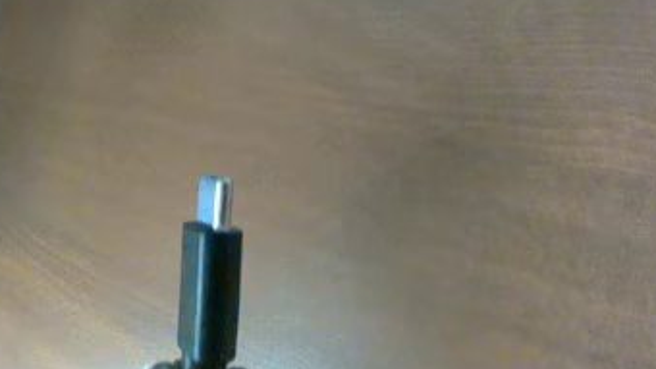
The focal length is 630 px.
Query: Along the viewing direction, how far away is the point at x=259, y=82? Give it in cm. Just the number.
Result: 42
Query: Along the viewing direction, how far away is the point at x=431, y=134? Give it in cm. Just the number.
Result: 33
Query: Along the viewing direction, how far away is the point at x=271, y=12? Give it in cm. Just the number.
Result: 42
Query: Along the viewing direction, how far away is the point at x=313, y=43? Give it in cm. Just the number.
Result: 39
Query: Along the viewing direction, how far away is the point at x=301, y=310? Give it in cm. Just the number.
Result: 36
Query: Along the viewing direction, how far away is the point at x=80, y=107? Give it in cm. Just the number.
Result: 55
